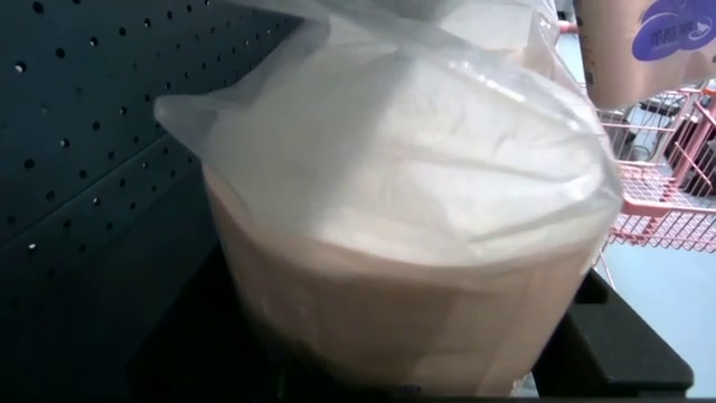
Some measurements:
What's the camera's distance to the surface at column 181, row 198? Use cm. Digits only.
34.6
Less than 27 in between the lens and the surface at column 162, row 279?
Yes.
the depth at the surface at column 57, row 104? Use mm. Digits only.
243
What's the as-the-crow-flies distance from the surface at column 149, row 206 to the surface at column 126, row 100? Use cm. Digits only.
9.4
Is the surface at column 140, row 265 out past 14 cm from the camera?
Yes.
